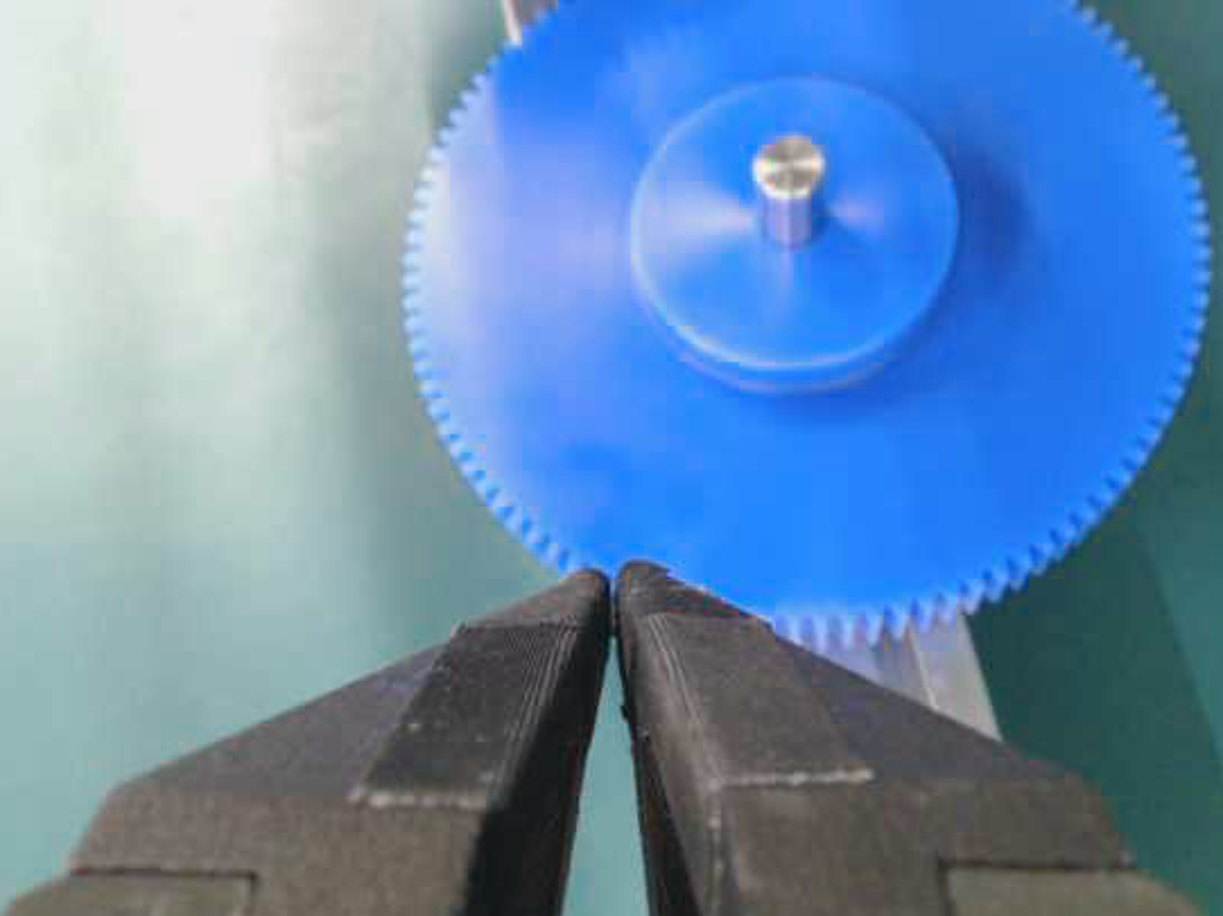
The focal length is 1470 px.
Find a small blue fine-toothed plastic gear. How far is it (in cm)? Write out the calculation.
Location: (860, 428)
Endpoints: (408, 321), (1203, 321)
Span in the image = 1203 - 408 = 795 px
Physical span ≈ 14.5 cm
Depth = focal length * physical span / span in the image = 1470 * 14.5 / 795 = 26.8 cm
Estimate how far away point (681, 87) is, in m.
0.283
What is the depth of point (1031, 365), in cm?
26.3
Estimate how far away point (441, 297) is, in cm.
27.9
